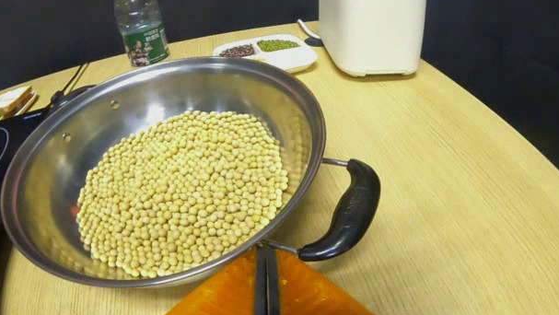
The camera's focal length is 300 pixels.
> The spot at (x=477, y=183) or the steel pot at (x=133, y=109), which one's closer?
the spot at (x=477, y=183)
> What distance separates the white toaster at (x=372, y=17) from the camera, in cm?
30.0 centimetres
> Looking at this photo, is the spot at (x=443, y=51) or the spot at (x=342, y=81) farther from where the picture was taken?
the spot at (x=443, y=51)
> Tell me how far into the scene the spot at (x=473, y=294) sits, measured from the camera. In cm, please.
14.6 centimetres
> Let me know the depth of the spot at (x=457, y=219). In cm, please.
19.6 centimetres
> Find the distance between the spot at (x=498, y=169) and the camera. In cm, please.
22.5 centimetres
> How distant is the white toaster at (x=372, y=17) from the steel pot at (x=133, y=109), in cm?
29.5 centimetres
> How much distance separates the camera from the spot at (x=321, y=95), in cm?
35.0 centimetres
